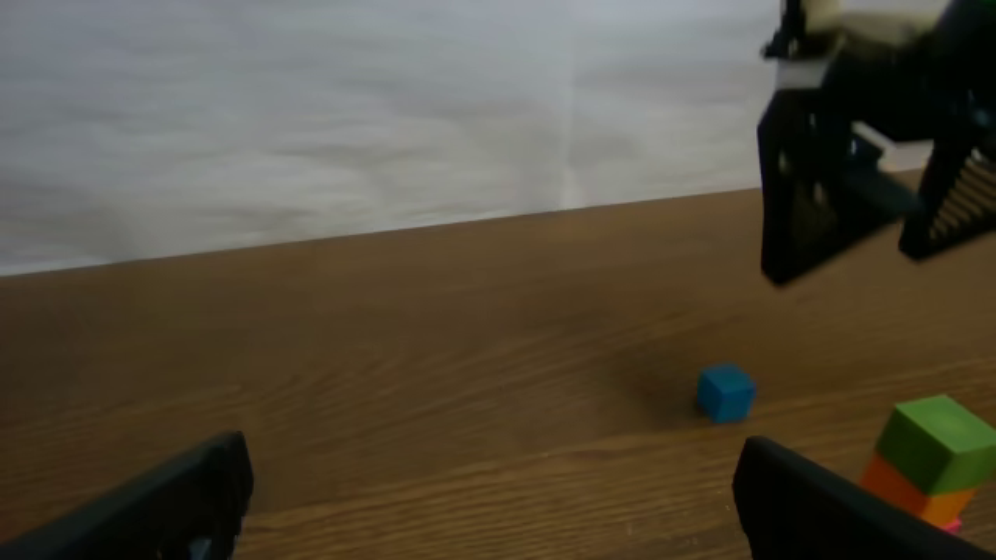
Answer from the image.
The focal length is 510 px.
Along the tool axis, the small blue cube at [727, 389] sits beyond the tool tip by 20.3cm.
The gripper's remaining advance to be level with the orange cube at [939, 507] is 9.1cm.
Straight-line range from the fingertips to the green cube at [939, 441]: 21.5cm.
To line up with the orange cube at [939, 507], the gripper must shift right.
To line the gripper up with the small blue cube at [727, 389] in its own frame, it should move 14.6cm right and 13.8cm down.
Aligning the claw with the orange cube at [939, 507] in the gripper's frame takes 18.9cm right and 10.9cm down.
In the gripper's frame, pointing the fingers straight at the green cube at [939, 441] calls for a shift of 17.8cm right and 7.5cm down.
